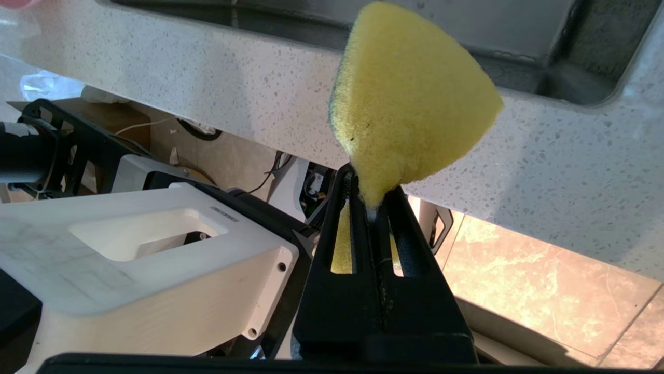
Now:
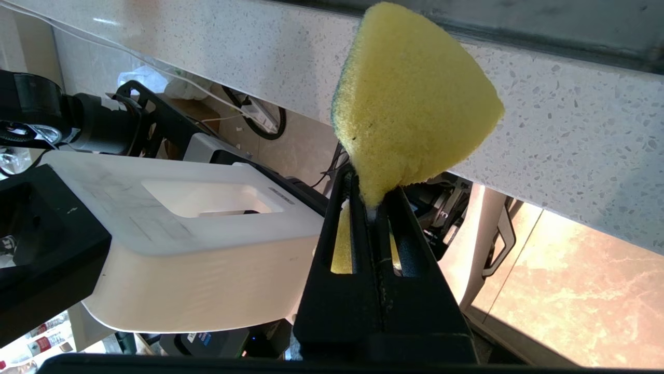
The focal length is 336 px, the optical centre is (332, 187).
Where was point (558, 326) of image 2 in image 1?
[495, 291]
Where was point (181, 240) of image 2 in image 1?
[122, 290]
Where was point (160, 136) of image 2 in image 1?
[83, 160]
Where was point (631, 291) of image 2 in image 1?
[550, 252]
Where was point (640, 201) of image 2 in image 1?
[538, 203]
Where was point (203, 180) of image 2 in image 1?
[138, 212]
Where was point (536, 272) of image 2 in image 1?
[474, 246]
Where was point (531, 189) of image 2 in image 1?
[453, 197]
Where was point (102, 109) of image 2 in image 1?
[8, 137]
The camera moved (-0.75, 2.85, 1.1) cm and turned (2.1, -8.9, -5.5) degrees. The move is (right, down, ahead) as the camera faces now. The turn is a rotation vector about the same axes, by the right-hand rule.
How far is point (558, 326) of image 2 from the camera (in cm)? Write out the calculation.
Match in image 1: (495, 291)
Lens distortion: small
With the camera's turn undone = (495, 291) rotated by (-2.1, 8.9, 5.5) degrees = (555, 335)
Shift in y = 335 − 326 = 9 px, too small to triangulate
Estimated depth ≈ 108.0 cm
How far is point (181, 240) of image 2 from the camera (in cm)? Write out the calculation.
Match in image 1: (122, 290)
Lens distortion: small
With the camera's turn undone = (122, 290) rotated by (-2.1, 8.9, 5.5) degrees = (178, 278)
Shift in y = 278 − 240 = 38 px
Pixels from centre = 278 − 187 = 91 px
Depth = (focal length × move down − pixels from centre × move ahead) ÷ shift = (336 × 2.85 − 91 × 1.1) ÷ 38 = (957.6 − 100.1) ÷ 38 = 857.5 ÷ 38 = 22.6 cm
